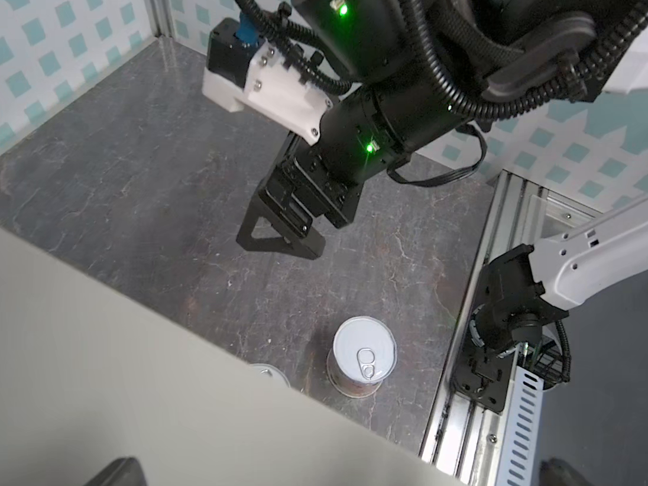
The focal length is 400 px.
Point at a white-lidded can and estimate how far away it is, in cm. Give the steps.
Position in the image: (362, 356)
Endpoints: (335, 335), (385, 376)
Apparent size = sqrt((385 - 335)^2 + (376 - 335)^2) = 65 px
Physical size ≈ 7.2 cm
Distance from the camera = focal length * physical size / apparent size = 400 * 7.2 / 65 = 44.3 cm
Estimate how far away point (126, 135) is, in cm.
64.5
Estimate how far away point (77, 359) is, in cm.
13.2
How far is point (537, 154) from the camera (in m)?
0.684
